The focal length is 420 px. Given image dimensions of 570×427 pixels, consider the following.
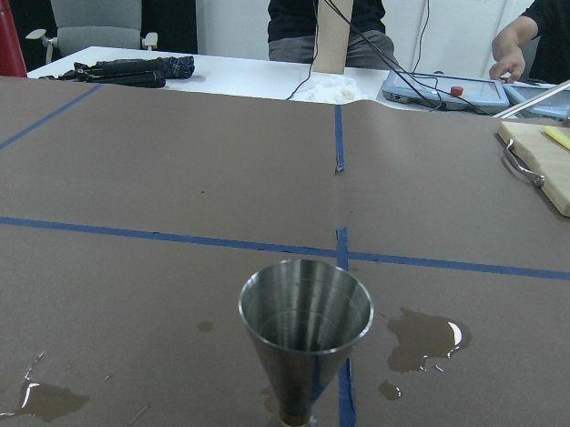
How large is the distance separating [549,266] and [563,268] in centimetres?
1.2

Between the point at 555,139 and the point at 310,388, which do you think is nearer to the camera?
the point at 310,388

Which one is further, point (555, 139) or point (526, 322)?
point (555, 139)

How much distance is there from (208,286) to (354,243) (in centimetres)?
13.7

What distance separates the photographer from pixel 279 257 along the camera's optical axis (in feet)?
1.17

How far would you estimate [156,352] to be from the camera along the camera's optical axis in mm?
270

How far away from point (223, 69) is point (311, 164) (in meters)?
0.83

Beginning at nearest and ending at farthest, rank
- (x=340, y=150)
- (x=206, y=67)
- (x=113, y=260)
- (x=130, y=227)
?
(x=113, y=260) → (x=130, y=227) → (x=340, y=150) → (x=206, y=67)

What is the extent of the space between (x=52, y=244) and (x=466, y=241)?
36.6 centimetres

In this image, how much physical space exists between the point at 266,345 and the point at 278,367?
0.01 m

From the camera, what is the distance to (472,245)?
387 millimetres

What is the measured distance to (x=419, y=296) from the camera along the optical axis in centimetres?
32.7

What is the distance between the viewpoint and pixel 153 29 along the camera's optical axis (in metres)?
2.31

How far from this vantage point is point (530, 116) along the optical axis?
3.260 ft

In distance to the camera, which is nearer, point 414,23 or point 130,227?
point 130,227

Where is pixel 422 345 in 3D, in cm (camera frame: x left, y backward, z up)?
(-9.3, -28.6, -9.0)

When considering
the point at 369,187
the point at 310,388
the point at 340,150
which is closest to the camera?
the point at 310,388

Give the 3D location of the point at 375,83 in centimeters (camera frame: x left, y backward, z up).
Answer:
(-25.2, -118.2, 36.3)

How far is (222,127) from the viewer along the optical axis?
1.935 feet

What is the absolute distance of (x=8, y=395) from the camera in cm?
23.9

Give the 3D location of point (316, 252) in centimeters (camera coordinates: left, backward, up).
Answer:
(-2.7, -36.6, -3.4)

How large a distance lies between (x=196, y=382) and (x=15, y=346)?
0.394ft

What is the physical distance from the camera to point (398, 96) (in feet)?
3.45
